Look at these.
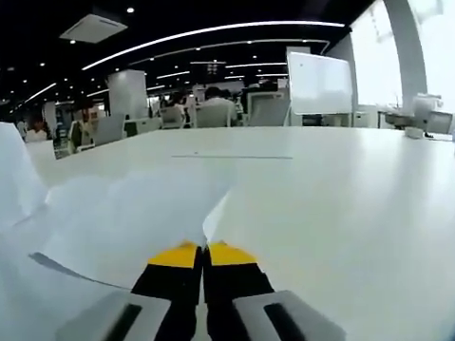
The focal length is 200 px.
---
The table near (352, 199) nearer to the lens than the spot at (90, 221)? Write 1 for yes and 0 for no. 0
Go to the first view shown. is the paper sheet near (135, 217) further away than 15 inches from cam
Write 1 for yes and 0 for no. 0
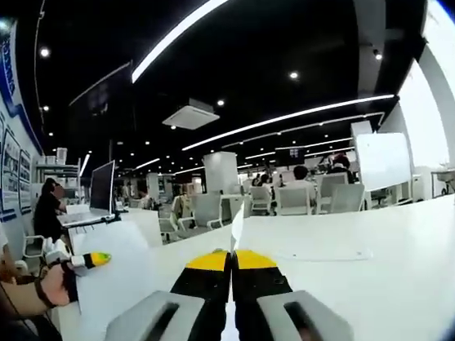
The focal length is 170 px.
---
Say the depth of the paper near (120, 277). Approximately 10.2 inches
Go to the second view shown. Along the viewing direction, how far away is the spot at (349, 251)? Approximately 14.6 inches
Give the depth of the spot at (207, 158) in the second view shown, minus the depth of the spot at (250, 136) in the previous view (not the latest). 199.3 inches
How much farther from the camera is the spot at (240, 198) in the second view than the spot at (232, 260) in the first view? 147.5 inches
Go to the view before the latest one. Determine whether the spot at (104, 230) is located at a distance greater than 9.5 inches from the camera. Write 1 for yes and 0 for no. 0
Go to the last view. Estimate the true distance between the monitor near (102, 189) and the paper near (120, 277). Approximately 23.3 inches
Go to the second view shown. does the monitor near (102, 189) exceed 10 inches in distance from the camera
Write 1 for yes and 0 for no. 1
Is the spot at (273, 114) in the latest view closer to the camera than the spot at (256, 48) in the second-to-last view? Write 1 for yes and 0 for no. 1
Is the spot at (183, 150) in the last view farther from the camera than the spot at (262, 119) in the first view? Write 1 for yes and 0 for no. 1
